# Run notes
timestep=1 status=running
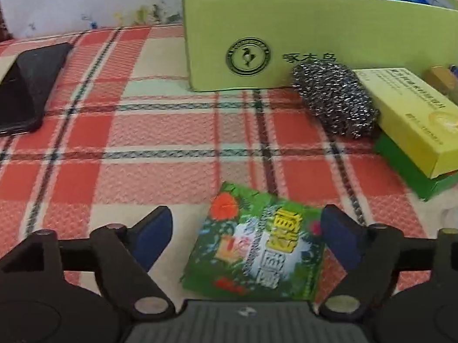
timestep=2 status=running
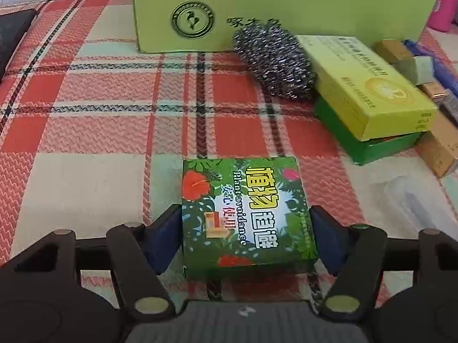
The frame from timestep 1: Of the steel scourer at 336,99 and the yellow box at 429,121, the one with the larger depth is the steel scourer.
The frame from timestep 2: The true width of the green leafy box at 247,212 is 5.6 cm.
